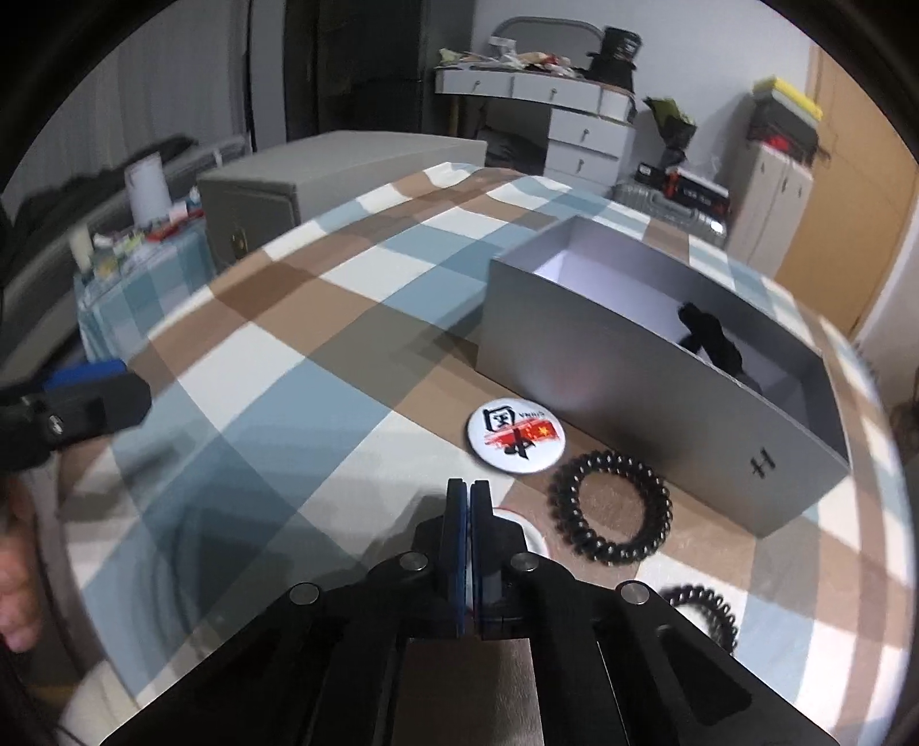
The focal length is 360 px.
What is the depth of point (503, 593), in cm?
7.1
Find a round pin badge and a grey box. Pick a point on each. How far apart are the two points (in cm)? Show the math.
Round pin badge: pixel (515, 436), depth ~ 14.7 cm
Grey box: pixel (582, 330), depth ~ 12.8 cm
Difference across the image ~ 4.8 cm
Depth difference = 14.7 - 12.8 = 1.9 cm
Total distance = sqrt(difference across the image**2 + depth difference**2) = sqrt(4.8**2 + 1.9**2) = 5.2 cm
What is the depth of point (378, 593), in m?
0.066
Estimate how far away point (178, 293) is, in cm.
55.1
